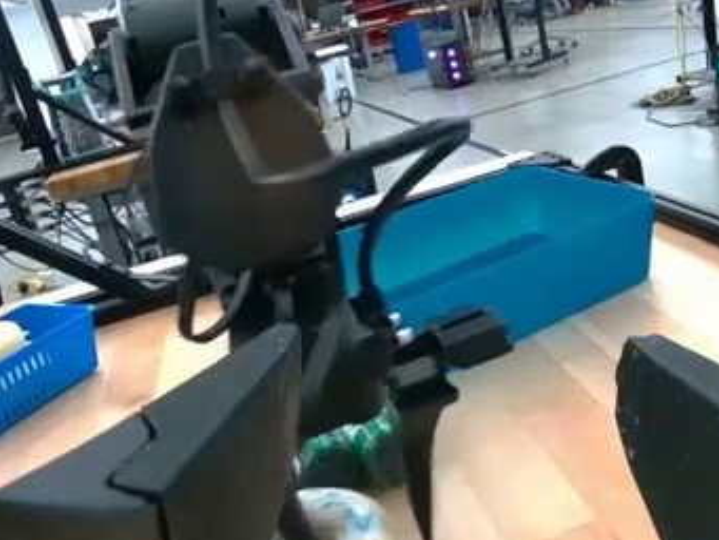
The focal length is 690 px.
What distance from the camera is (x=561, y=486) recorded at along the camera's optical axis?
13.60 inches

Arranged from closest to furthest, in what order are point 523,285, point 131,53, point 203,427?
point 203,427 → point 131,53 → point 523,285

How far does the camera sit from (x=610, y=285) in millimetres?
507

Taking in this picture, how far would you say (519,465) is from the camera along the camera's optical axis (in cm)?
36.9

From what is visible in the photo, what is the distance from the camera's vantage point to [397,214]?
0.626 metres

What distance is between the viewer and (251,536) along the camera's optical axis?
0.086 metres

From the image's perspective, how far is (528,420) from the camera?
401 millimetres

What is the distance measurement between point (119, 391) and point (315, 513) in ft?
0.990

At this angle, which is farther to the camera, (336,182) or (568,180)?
(568,180)

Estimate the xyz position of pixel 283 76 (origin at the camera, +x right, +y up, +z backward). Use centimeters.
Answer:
(-2.6, 6.7, -23.5)

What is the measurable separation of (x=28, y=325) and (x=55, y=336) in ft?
0.213

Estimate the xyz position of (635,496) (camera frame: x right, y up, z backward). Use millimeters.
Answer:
(133, -109, -327)

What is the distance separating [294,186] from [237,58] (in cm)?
4.6

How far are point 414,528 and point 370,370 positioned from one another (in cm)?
12.8

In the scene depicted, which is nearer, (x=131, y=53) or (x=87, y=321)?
(x=131, y=53)

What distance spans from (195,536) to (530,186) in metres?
0.628

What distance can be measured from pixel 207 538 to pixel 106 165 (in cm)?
177.9

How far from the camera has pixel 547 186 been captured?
64.1cm

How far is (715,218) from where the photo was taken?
560 millimetres

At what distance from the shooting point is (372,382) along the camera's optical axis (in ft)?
0.866

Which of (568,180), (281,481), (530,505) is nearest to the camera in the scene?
(281,481)

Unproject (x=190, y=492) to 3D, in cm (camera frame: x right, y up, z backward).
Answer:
(-1.6, -2.2, -6.9)

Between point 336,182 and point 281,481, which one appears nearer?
point 281,481
